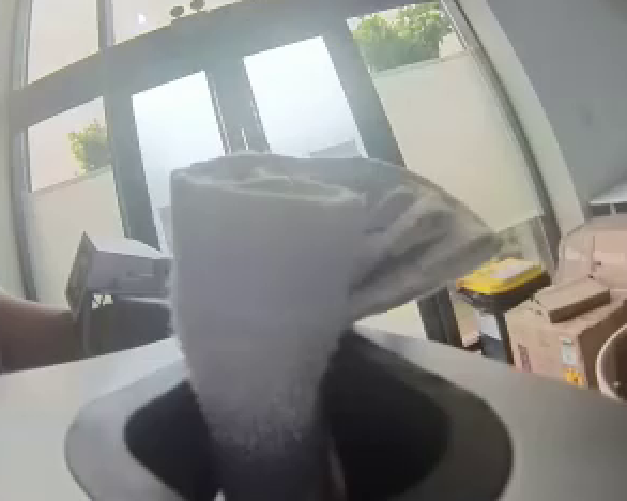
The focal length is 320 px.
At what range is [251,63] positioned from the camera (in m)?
1.902

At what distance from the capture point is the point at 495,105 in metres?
1.994

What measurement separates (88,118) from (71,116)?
0.182 meters

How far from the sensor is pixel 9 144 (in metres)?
1.862

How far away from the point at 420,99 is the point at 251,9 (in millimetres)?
1369

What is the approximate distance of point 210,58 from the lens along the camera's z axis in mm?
1857

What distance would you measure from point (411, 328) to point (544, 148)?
1.451 m

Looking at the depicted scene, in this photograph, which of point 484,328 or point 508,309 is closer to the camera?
point 508,309

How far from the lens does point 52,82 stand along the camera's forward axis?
182.2cm

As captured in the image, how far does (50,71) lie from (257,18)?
182.0 cm

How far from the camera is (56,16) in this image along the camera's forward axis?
1842mm

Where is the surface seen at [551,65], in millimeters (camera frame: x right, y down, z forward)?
(1634, -1128, 1659)

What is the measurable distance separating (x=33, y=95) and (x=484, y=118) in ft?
11.450

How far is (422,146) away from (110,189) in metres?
2.139

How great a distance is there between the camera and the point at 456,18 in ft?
6.344

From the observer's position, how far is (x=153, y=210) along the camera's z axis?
1.924 m

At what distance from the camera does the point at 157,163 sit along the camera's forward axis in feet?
6.287

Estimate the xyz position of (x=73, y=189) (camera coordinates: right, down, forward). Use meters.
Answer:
(-1.721, -0.355, 1.951)

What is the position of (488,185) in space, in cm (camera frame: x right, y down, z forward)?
(118.7, -39.1, 201.7)

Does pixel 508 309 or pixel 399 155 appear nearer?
pixel 508 309
